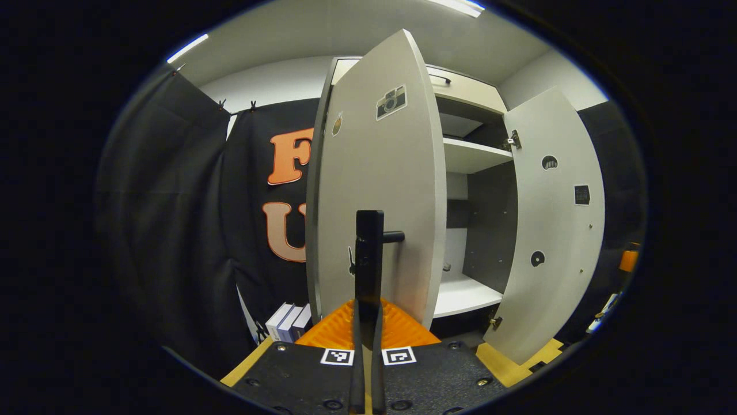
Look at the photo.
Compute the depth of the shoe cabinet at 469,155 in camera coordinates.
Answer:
about 36.2 cm
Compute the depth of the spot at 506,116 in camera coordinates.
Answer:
about 31.1 cm
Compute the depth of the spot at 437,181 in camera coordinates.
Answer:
about 11.4 cm
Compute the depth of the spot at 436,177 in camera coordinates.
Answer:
about 11.4 cm
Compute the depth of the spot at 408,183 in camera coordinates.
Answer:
about 13.6 cm
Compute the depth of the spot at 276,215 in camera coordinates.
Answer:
about 75.9 cm
